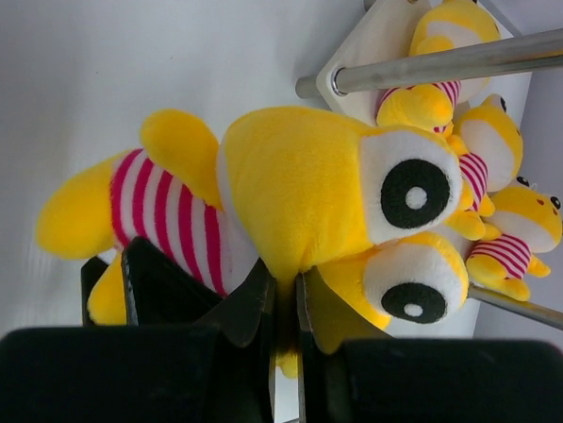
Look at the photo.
Comparing the spot at x=161, y=277 and the spot at x=223, y=97, the smaller distance from the camera belongs to the spot at x=161, y=277.
The spot at x=340, y=211 appears at a camera distance of 5 inches.
From the spot at x=223, y=97 to the spot at x=259, y=185 it is 11 inches.
The distance between the lens and the spot at x=506, y=252 is 23 inches.
The spot at x=259, y=185 lies at roughly 5 inches from the camera.
